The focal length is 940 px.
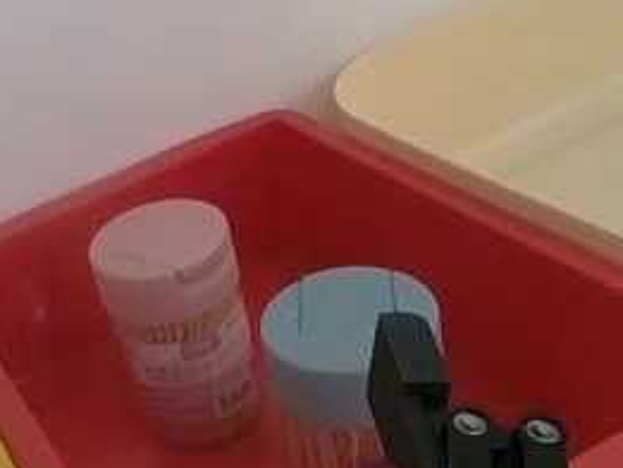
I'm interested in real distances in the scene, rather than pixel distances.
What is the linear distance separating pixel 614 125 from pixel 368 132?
0.21 meters

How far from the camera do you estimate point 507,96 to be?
537 millimetres

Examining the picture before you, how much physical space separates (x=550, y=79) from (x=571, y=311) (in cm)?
24.7

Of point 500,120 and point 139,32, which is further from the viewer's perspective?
point 500,120

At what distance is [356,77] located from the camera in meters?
0.48

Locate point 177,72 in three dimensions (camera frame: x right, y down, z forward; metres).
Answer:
(-0.060, -0.071, 0.416)

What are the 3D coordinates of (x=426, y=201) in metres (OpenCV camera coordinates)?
(0.044, -0.013, 0.388)

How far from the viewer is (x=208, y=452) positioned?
374 mm

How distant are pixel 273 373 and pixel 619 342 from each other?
0.12 meters

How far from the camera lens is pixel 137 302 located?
340 mm

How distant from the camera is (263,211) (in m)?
0.47

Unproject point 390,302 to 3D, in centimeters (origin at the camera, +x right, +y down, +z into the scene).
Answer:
(2.3, 2.1, 29.7)

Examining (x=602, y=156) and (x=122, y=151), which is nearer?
(x=122, y=151)

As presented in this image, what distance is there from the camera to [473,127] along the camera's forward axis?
524 millimetres

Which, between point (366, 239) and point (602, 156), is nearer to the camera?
point (366, 239)

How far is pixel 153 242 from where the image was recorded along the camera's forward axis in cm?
35.1

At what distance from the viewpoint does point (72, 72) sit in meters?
0.38

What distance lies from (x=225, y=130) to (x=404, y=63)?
0.349ft

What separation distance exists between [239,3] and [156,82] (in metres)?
0.05

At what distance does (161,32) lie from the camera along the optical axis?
1.325ft

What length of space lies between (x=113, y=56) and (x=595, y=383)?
22.6cm
